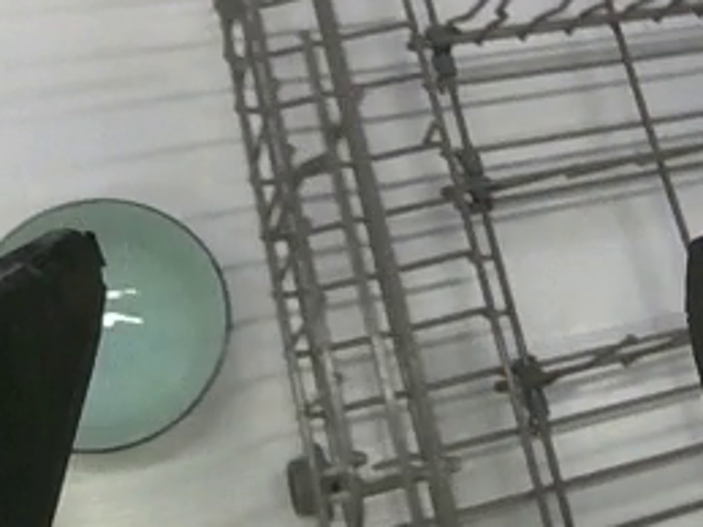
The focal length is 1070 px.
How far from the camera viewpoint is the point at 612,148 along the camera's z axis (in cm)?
59.3

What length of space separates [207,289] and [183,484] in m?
0.10

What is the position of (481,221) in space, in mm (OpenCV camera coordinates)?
(70, -23, 570)

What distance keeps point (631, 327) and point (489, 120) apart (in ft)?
0.45

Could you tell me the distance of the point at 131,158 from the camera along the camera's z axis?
560 mm

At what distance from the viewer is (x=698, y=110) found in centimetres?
60.5

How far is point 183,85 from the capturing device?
575 mm

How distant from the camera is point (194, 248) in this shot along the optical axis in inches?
19.72

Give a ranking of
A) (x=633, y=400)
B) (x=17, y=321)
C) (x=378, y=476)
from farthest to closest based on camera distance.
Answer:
(x=633, y=400) → (x=378, y=476) → (x=17, y=321)

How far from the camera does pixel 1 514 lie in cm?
12.4

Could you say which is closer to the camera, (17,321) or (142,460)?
(17,321)

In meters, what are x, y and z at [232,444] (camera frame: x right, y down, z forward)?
(-0.056, 0.085, 0.530)

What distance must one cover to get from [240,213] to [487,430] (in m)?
0.17

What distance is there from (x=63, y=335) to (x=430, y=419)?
0.18m

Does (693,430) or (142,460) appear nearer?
(142,460)

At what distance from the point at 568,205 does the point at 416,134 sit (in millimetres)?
93

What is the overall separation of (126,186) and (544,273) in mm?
224

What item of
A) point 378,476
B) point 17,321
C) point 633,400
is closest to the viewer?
point 17,321

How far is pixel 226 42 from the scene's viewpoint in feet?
1.90

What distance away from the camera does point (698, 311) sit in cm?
14.4

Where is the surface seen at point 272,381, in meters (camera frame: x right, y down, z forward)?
(-0.038, 0.057, 0.541)

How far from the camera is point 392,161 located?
56.8cm

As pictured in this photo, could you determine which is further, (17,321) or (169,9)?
(169,9)
